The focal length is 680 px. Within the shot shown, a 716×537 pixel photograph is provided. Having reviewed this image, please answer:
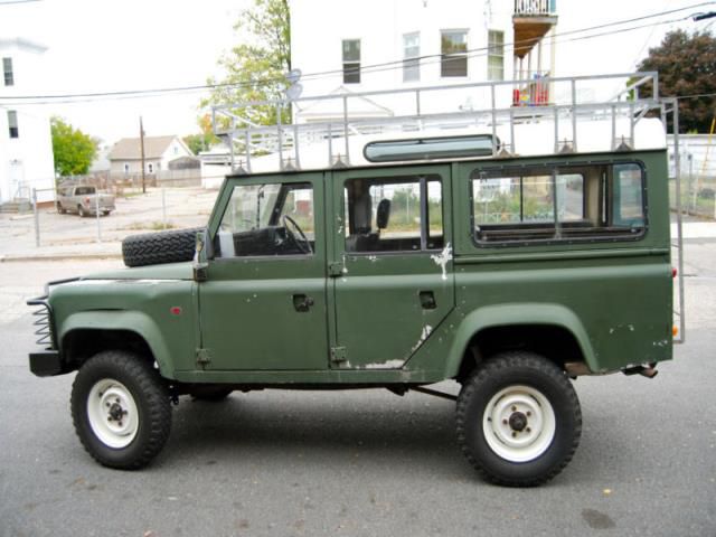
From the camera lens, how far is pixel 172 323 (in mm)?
4613

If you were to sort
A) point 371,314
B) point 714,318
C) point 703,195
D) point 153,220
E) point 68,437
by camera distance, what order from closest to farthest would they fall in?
point 371,314 → point 68,437 → point 714,318 → point 703,195 → point 153,220

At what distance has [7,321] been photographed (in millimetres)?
10383

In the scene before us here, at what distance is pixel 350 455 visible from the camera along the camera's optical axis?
495 centimetres

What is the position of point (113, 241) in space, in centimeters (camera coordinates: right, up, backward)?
(-794, 89, -2200)

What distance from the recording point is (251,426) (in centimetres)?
562

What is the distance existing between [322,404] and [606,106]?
3488mm

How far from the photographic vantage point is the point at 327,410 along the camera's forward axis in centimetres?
597

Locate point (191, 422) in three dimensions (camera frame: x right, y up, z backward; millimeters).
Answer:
(-1408, -1304, -5742)

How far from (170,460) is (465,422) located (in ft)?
7.24

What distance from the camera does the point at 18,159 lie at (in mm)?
41469

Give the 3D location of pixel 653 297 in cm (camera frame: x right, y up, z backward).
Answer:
(184, -18, -420)

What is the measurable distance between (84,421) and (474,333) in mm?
2821

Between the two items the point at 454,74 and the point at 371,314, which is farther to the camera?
the point at 454,74

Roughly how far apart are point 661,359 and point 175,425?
380 centimetres

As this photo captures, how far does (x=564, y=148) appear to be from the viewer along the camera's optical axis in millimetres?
4238

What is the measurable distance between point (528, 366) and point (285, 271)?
169cm

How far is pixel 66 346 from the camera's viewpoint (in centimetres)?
491

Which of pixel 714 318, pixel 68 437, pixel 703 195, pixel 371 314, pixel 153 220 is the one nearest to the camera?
pixel 371 314

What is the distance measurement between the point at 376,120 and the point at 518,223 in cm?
117

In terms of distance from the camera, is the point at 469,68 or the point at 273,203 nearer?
the point at 273,203

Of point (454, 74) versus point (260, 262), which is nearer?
point (260, 262)

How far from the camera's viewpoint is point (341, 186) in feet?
14.7
